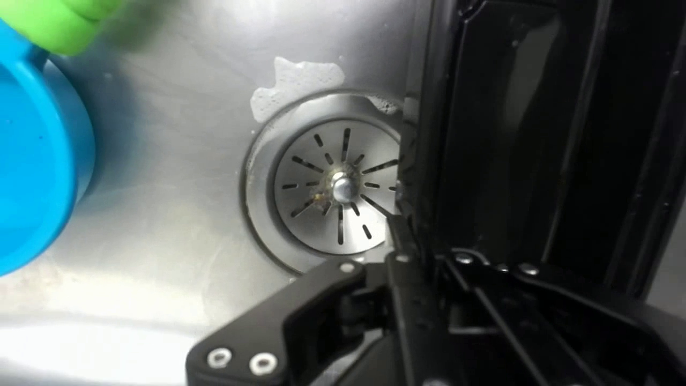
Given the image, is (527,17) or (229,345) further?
(527,17)

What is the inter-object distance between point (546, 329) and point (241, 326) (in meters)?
0.070

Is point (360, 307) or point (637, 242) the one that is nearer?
point (360, 307)

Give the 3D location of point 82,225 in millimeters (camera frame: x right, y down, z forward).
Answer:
(-139, 16, 211)

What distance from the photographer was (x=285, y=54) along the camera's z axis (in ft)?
0.619

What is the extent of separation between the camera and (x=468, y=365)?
0.270 feet

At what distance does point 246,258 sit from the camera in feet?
0.739

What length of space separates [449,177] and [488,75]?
0.175 feet

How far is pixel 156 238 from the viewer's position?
0.216m

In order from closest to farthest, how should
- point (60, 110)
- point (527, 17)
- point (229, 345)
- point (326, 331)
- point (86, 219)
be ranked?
point (229, 345)
point (326, 331)
point (60, 110)
point (527, 17)
point (86, 219)

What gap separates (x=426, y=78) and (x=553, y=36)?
0.304 ft

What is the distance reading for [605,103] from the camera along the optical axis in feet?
0.632

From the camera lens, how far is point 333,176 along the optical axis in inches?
8.39

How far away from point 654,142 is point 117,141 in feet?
0.850

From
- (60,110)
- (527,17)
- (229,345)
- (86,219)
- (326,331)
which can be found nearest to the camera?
(229,345)

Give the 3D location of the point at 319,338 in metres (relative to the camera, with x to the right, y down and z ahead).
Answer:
(-0.007, 0.039, 0.108)

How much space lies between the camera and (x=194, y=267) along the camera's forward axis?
224 mm

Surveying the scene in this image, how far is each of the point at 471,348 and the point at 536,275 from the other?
41mm

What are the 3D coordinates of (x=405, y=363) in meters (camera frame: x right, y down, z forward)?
(0.012, 0.032, 0.075)

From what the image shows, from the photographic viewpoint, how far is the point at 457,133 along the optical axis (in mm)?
199

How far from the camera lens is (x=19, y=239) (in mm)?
188

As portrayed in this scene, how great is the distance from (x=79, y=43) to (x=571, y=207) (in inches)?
9.24

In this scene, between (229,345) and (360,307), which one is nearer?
(229,345)
